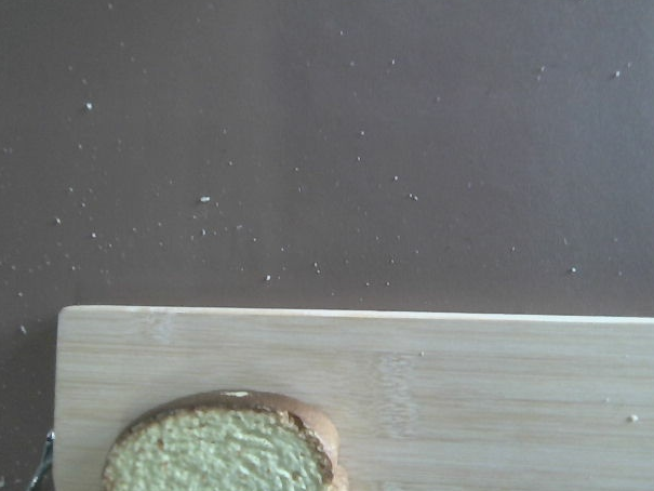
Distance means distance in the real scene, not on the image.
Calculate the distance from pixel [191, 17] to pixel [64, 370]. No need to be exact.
around 18 centimeters
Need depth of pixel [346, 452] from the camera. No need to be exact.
around 21 centimeters
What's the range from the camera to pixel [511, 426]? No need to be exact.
around 21 centimeters
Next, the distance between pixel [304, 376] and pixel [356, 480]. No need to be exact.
around 5 centimeters
